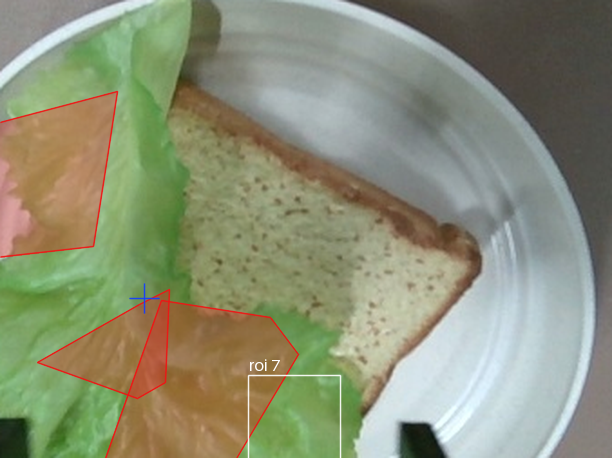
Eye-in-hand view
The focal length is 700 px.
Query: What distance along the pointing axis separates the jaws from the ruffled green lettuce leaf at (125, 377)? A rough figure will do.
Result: 4 centimeters.
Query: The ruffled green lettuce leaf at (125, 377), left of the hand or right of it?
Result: Left.
